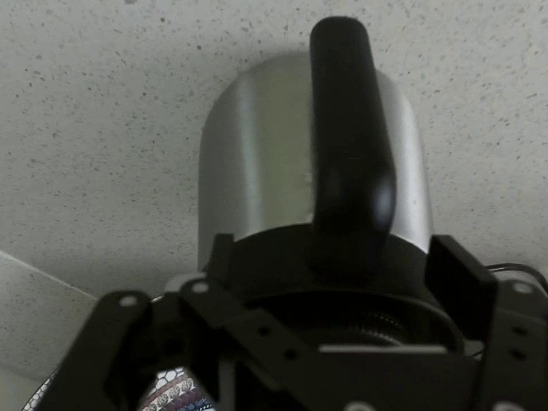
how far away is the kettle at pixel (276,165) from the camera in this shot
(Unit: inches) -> 8.0 in
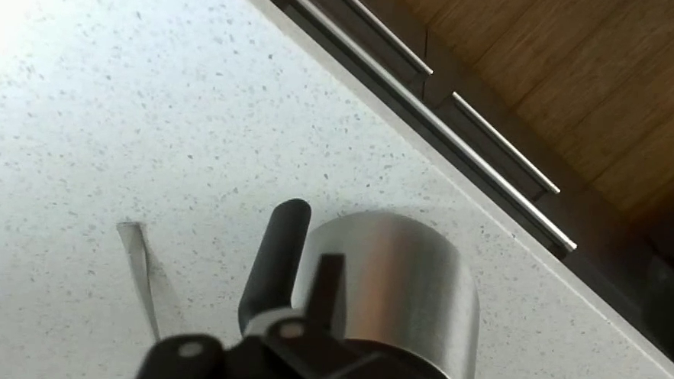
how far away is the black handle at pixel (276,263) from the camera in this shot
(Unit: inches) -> 12.0 in
